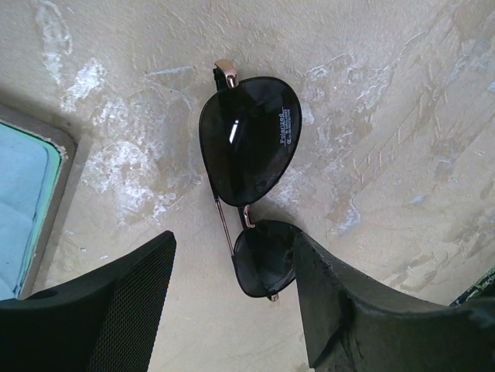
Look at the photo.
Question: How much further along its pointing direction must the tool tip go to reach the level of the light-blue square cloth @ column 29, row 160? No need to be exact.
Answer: 3cm from the fingertips.

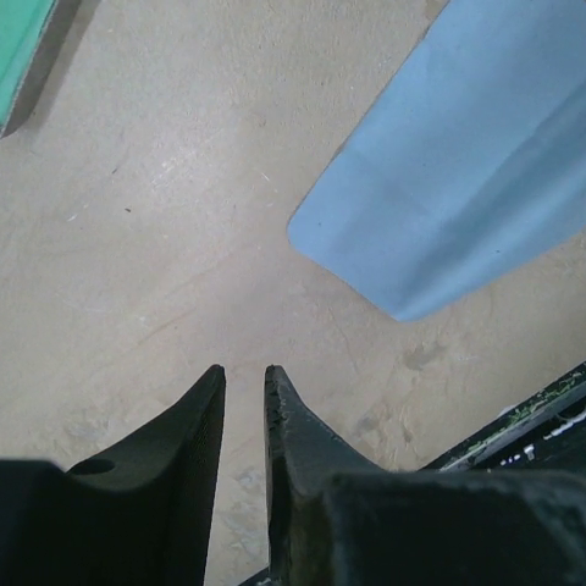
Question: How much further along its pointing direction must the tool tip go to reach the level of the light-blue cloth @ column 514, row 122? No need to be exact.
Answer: 10cm from the fingertips.

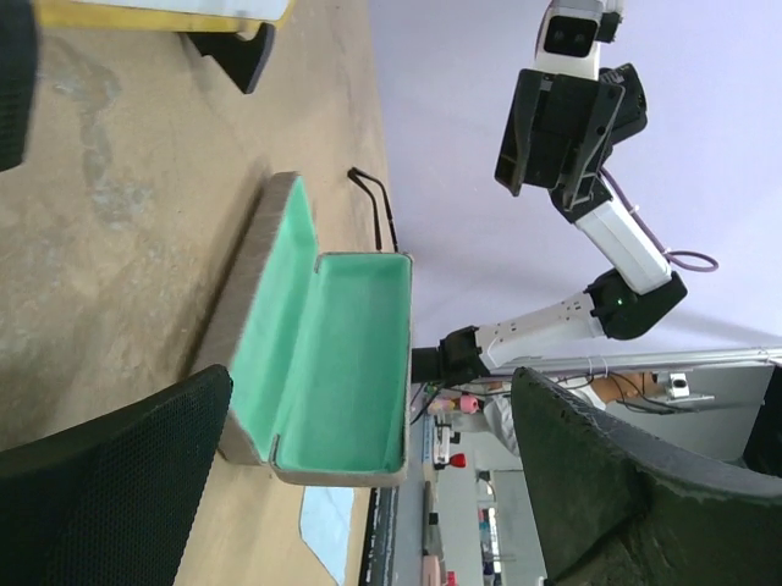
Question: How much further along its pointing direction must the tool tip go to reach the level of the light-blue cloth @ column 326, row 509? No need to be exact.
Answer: 4cm from the fingertips.

